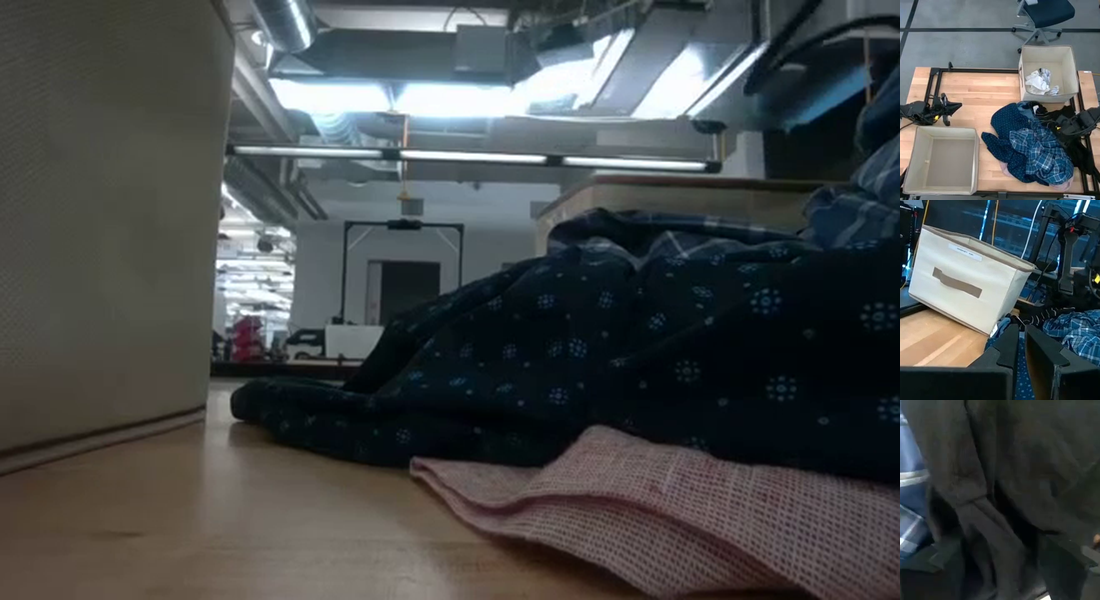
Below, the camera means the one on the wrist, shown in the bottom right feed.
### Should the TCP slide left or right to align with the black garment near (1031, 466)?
right

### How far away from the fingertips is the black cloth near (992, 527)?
~23mm

